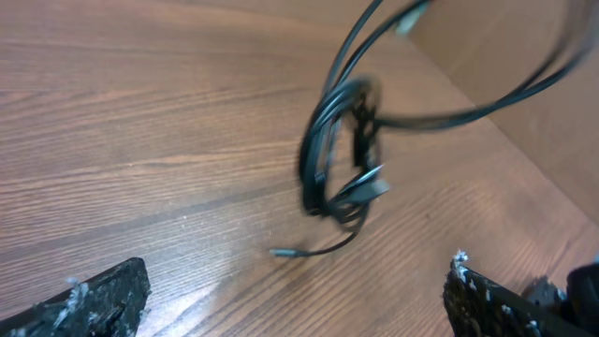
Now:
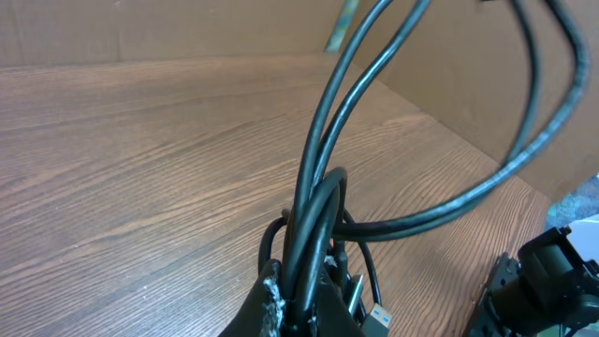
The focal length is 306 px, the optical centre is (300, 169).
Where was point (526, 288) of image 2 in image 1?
[566, 314]
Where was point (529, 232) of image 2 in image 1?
[575, 263]
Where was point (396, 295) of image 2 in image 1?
[420, 287]
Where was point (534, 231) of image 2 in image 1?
[583, 262]
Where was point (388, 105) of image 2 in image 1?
[449, 100]
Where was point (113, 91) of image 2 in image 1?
[183, 29]
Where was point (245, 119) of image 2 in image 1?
[302, 82]
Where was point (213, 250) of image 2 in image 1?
[252, 199]
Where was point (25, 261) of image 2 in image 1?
[86, 167]
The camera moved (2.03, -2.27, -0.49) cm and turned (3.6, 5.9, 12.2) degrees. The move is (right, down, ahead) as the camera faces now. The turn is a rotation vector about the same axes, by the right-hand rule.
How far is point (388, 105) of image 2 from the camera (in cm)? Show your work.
Same point in image 1: (449, 100)
Lens distortion: small
Corrected for the turn = (449, 100) rotated by (-3.6, -5.9, -12.2) degrees = (395, 97)
Shift in y = 97 − 105 = -8 px, too small to triangulate
Depth ≈ 90.0 cm
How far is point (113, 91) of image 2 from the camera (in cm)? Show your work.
Same point in image 1: (183, 29)
Lens distortion: small
Corrected for the turn = (183, 29) rotated by (-3.6, -5.9, -12.2) degrees = (123, 77)
Shift in y = 77 − 91 = -14 px
Pixels from centre = 77 − 169 = -92 px
Depth = (focal length × move down − pixels from centre × move ahead) / shift = (306 × (-2.27) − (-92) × (-0.49)) / (-14) = (-694.62 − 45.08) / (-14) = -739.7 / (-14) = 52.8 cm
